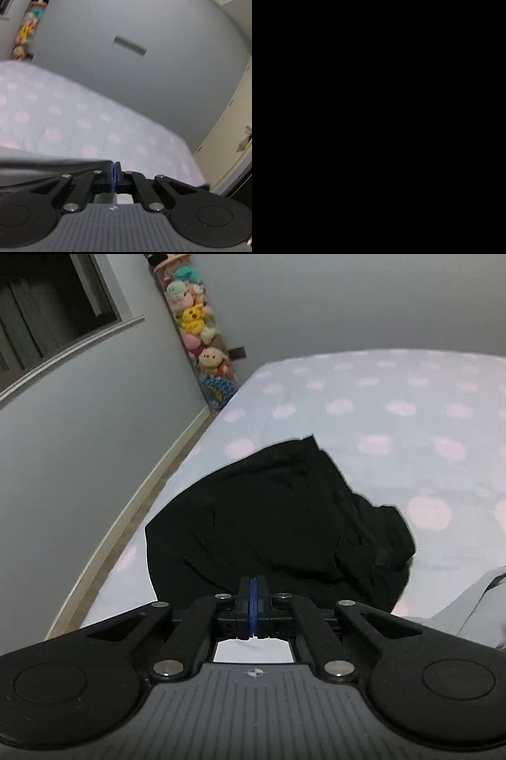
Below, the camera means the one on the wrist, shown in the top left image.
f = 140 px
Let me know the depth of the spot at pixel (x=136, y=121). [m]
The spot at pixel (x=136, y=121) sits about 1.018 m away.
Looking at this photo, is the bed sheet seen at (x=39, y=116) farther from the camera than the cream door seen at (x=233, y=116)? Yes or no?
No
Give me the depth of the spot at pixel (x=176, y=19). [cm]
It's about 134.3 cm away.
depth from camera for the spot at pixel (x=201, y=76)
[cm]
Roughly 162.3 cm.
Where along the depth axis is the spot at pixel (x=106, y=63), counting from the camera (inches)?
62.0 in, roughly.
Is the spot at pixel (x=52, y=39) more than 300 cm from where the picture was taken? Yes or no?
No
